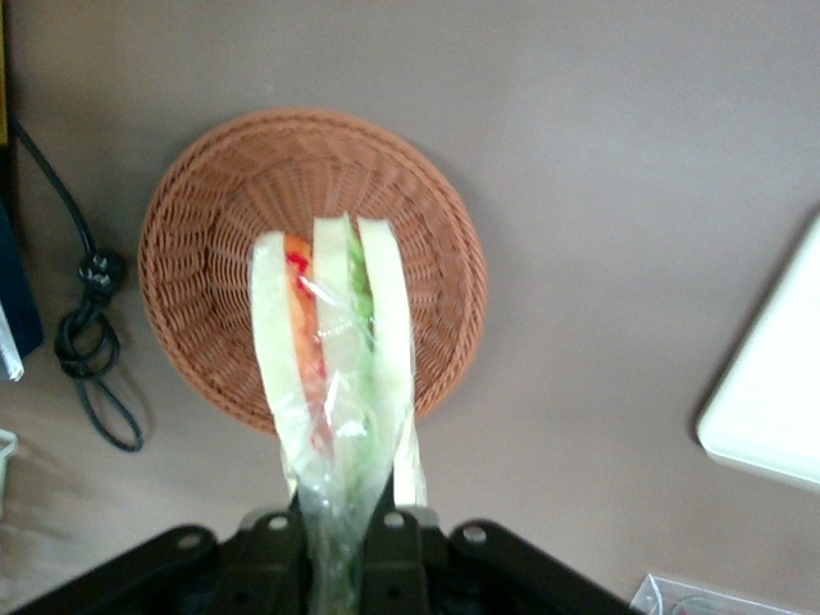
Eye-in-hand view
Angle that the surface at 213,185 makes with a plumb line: 33 deg
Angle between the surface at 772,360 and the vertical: 88 deg
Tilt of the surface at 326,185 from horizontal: 2 deg
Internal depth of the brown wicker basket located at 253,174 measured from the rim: 4 cm
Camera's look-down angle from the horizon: 71 deg
